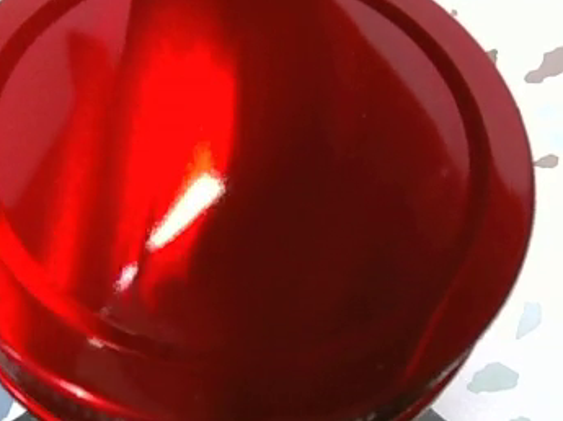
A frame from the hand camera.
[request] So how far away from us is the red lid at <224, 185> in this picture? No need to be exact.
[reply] 6 centimetres.
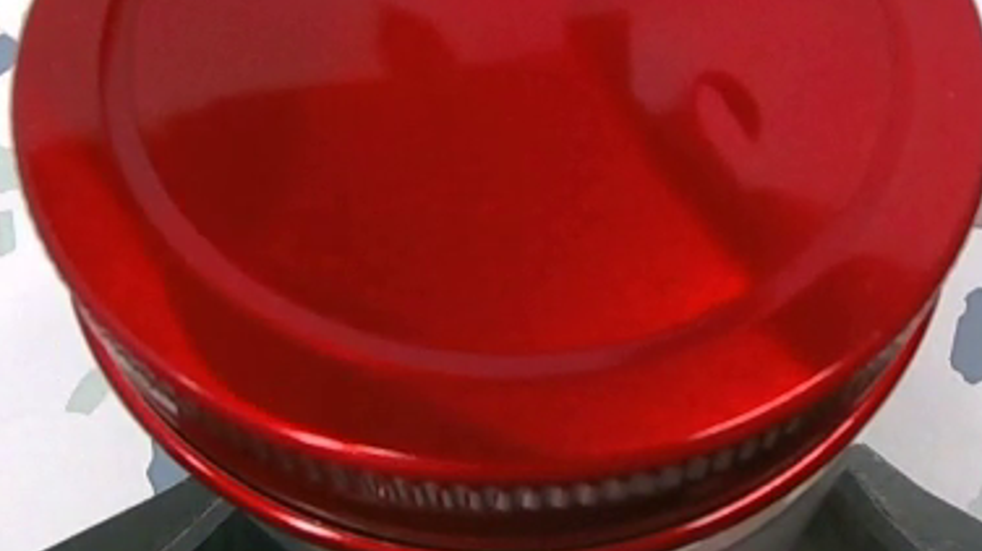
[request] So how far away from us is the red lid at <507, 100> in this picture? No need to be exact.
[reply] 6 centimetres.
